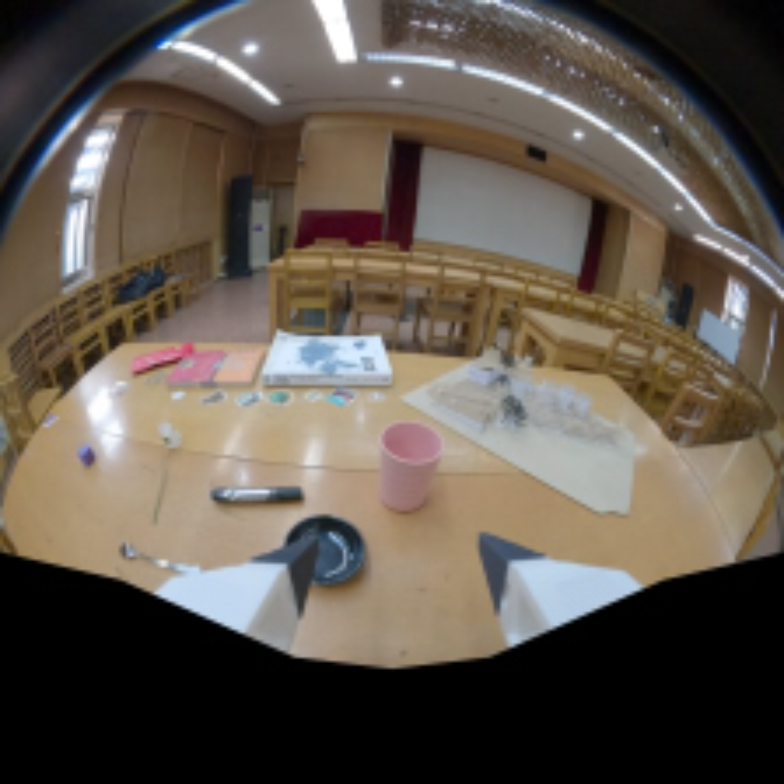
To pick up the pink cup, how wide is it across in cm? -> I'd estimate 6.2 cm.
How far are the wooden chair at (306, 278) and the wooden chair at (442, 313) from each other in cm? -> Roughly 110.3 cm.
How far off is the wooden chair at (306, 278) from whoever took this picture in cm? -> I'd estimate 219.5 cm.
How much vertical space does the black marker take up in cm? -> I'd say 2.0 cm.
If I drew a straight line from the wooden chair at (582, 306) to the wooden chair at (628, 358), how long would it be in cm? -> My estimate is 131.7 cm.
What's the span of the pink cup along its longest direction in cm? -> 11.3 cm, roughly.
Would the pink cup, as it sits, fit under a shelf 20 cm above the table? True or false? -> True.
